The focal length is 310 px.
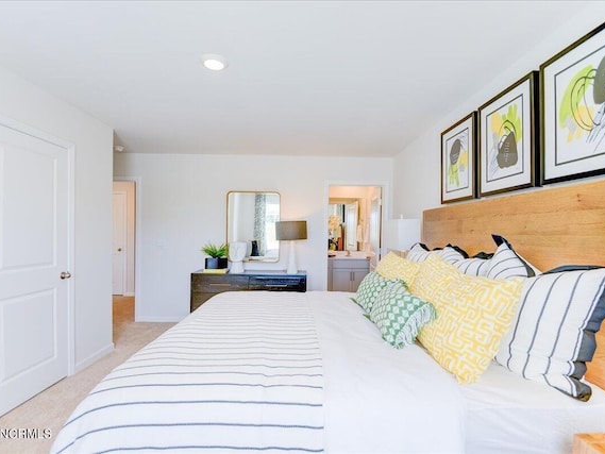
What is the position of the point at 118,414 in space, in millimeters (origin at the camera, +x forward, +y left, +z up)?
(1022, 607, -616)

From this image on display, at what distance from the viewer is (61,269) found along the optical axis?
2601 mm

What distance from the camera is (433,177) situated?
10.2 feet

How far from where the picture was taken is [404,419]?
1049 millimetres

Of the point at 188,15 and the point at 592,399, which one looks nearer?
the point at 592,399

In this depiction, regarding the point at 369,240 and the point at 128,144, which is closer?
the point at 128,144

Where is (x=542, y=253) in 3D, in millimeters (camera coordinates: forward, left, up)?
(1548, -1166, -129)

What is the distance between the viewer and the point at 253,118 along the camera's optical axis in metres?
2.92

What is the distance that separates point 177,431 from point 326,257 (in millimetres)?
3511

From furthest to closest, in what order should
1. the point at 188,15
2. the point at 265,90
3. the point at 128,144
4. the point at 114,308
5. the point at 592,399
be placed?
the point at 114,308 → the point at 128,144 → the point at 265,90 → the point at 188,15 → the point at 592,399

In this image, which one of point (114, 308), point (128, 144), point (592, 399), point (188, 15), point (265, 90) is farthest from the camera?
point (114, 308)

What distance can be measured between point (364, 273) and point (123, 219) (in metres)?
4.49

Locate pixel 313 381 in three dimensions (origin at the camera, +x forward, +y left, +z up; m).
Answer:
(1.14, -0.04, -0.56)

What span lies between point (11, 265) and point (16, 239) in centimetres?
18

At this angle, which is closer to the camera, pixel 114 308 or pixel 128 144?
pixel 128 144

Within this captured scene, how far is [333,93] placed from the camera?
236 cm

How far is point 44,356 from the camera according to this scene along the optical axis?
2.44m

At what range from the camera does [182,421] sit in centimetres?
102

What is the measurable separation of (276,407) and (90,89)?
8.47 feet

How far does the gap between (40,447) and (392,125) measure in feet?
11.7

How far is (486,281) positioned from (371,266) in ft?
12.3

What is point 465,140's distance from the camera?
2.45 meters

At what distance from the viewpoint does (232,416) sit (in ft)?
3.35
